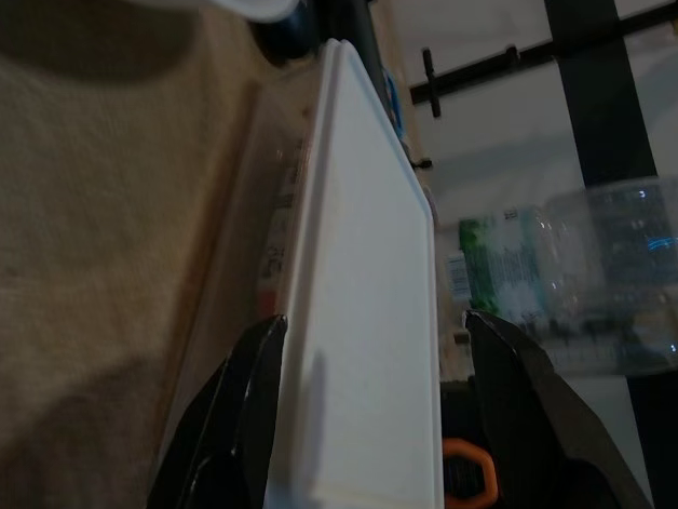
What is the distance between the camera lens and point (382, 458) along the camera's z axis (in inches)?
6.03

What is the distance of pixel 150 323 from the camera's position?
131mm

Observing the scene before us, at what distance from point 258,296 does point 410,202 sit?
0.107 m

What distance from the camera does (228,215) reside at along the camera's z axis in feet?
0.581

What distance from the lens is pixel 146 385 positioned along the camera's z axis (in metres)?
0.125

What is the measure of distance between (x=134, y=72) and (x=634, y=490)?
0.160 meters

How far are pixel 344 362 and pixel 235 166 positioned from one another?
0.098 meters

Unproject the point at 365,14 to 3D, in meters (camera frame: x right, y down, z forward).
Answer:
(0.017, -0.155, 0.282)

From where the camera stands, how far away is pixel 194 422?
0.237 feet

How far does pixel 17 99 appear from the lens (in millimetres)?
102

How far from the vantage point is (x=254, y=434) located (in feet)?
0.261

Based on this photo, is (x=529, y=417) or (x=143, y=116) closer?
(x=529, y=417)

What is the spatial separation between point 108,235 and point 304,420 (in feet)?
0.242

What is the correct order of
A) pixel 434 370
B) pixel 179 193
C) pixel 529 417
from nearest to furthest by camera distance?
pixel 529 417 < pixel 179 193 < pixel 434 370

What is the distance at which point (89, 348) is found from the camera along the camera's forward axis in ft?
0.363

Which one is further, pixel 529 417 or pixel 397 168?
pixel 397 168

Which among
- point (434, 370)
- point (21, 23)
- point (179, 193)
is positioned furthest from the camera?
point (434, 370)

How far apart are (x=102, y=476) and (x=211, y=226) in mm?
88

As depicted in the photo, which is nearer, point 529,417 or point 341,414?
point 529,417

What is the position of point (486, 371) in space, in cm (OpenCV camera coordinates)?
(3.2, 2.5, 9.6)

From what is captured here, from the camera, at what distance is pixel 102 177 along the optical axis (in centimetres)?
12.1

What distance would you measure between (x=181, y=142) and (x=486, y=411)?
131mm

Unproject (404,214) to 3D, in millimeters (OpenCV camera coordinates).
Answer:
(34, -21, 226)
